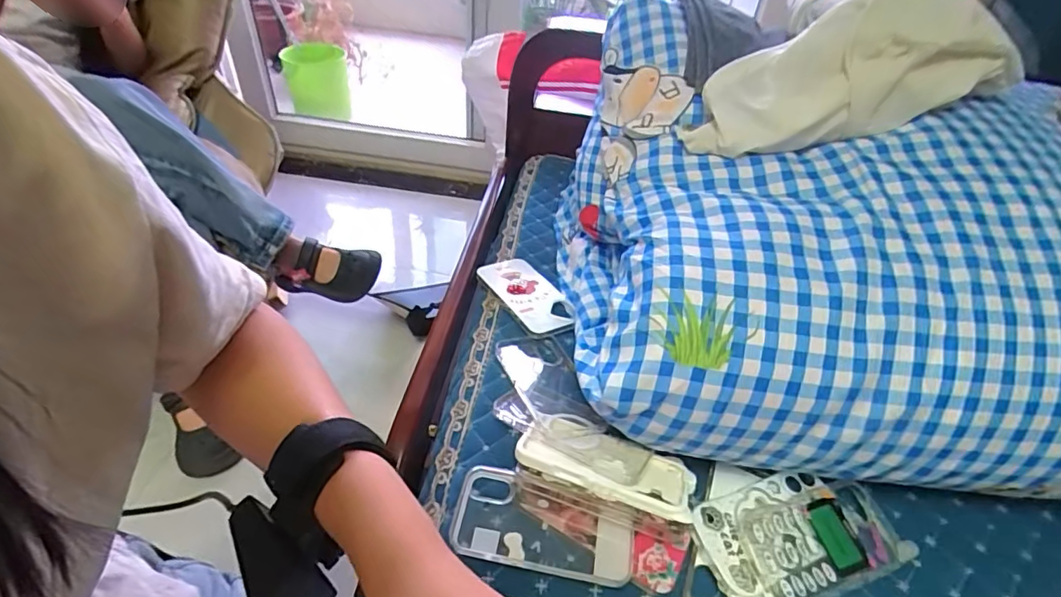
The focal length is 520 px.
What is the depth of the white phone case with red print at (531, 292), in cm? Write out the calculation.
Edge pixels: (496, 262), (560, 329)
Actual span ≈ 11.4 cm
Apparent span = √((560 − 496)² + (329 − 262)²) = 93 px
Depth = focal length × actual span / apparent span = 520 × 11.4 / 93 = 63.7 cm
